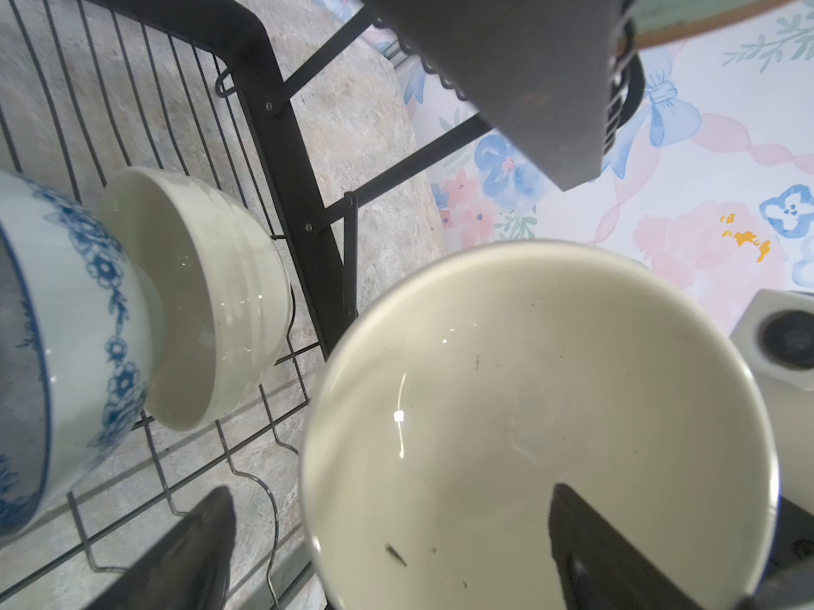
Prompt: If an object sitting exactly at the photo's centre swapped places with the glossy white ceramic bowl near x=200, y=249, which way would that object move, right or left?
Response: left

Prompt: If you cut the picture in two and binned the half with the glossy white ceramic bowl near x=200, y=249, which half, left or right, did you bin?
Response: left

Prompt: Sliding the camera sideways to get the blue-patterned ceramic bowl near x=23, y=358 out of the shot quickest, which way should it move, right or left?
Response: right

